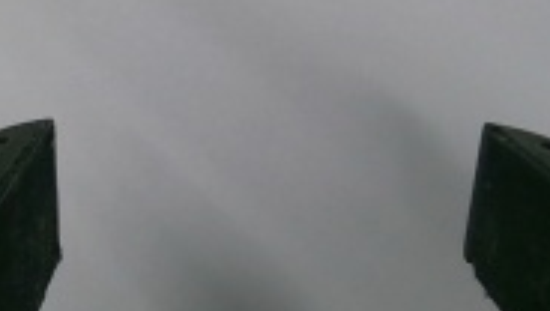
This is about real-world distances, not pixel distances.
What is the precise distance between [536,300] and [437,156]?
0.244 ft

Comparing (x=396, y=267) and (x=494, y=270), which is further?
(x=396, y=267)

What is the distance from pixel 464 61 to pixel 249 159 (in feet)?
0.197

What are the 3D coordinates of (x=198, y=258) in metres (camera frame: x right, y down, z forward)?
(-0.018, 0.023, 0.148)

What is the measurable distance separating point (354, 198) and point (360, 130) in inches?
0.67

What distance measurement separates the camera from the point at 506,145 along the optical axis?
94 mm

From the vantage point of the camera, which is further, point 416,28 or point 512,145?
point 416,28

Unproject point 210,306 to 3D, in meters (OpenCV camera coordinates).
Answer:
(-0.015, 0.033, 0.146)

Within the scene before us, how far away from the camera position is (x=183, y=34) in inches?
6.42

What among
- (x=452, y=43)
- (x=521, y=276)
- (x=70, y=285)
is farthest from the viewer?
(x=452, y=43)

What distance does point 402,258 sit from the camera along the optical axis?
0.501ft

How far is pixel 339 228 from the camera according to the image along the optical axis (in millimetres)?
153

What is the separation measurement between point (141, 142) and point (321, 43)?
2.03 inches

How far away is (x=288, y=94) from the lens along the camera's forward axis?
16.1cm

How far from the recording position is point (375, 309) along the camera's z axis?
0.149 m

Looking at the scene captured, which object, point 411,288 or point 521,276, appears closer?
point 521,276

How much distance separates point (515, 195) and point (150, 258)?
83 mm

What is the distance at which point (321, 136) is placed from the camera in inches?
6.25

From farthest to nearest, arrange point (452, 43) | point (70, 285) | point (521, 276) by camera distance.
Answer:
point (452, 43) > point (70, 285) > point (521, 276)

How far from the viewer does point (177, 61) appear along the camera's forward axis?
16.1 cm

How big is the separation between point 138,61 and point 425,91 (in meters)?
0.071

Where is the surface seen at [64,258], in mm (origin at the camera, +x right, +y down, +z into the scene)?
(-48, 24, 145)

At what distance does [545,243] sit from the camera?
8.6 centimetres
